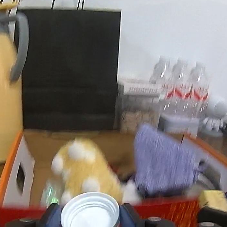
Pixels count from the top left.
Operator: I need the depth offset of the pale yellow block at <216, 200> relative to the white plastic cap at <90, 220>, please. I need it in centimeters.
Robot: 3.8 cm
Operator: What depth does the camera see the spot at <38, 165> at (centimeters)?
Robot: 42.7 cm
Operator: What distance is the fuzzy yellow plush toy at <89, 172> from the camera at (centimeters)?
Robot: 24.4 cm
Operator: When you look at this photo, can you tell me which of the two, the spot at <124, 142> or the purple knitted cloth at <164, 166>, is positioned farther away from the camera that took it?
Robot: the spot at <124, 142>
